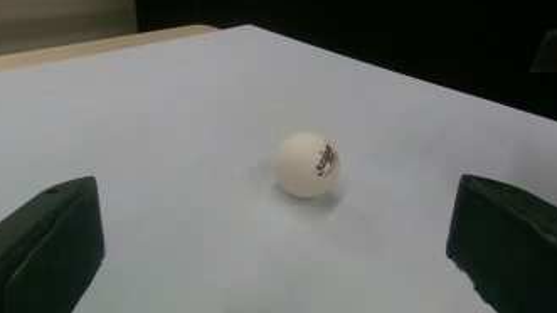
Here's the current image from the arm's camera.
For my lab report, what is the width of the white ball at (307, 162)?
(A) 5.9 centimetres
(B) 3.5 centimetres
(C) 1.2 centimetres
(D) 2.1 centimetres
(B)
